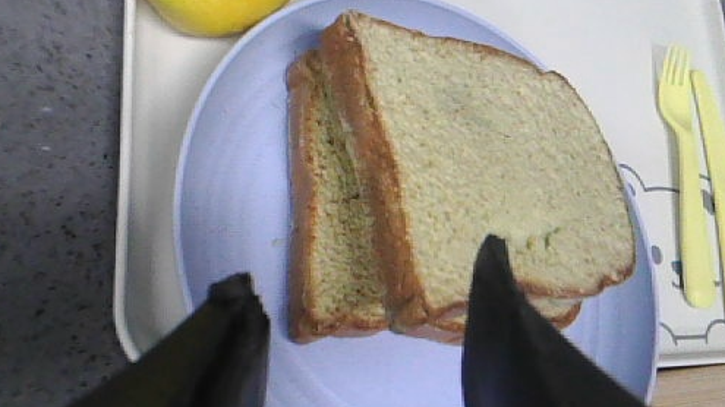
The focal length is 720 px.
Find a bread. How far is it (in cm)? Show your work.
Location: (334, 281)
Endpoints: (305, 55), (339, 334)
Size in the image = sqrt((339 - 305)^2 + (334 - 55)^2) = 281 px
Real size ≈ 11.1 cm
Depth = focal length * real size / size in the image = 720 * 11.1 / 281 = 28.4 cm
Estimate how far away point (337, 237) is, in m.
0.269
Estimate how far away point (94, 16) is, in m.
0.280
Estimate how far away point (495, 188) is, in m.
0.269
